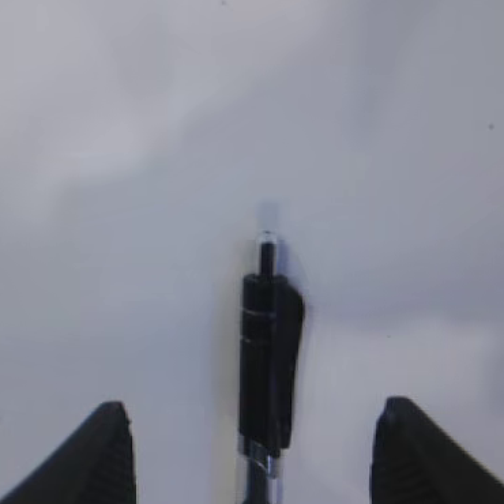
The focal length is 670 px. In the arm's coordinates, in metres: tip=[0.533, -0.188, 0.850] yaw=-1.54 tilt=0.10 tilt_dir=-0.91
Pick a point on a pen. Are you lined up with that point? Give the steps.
Pen: at (266, 373)
Where the gripper would land: (229, 300)
Offset right in the picture ≈ 0.009 m
Offset up in the picture ≈ -0.016 m
Picture right, in the arm's axes = (cos(yaw), sin(yaw)) = (cos(-1.54), sin(-1.54)) = (0.031, -1.000)
Picture up, in the arm's axes = (-sin(yaw), cos(yaw)) = (1.000, 0.031)
Move = offset right × picture right + offset up × picture up = 0.009 × (0.031, -1.000) + (-0.016) × (1.000, 0.031) = (-0.016, -0.009) m
Goal = tip + move = (0.533, -0.188) + (-0.016, -0.009) = (0.517, -0.197) m
Distance to move = √((-0.016)² + (-0.009)²) = 0.018 m
Lined up (within 0.02 m)? 0.018 < 0.02, so yes
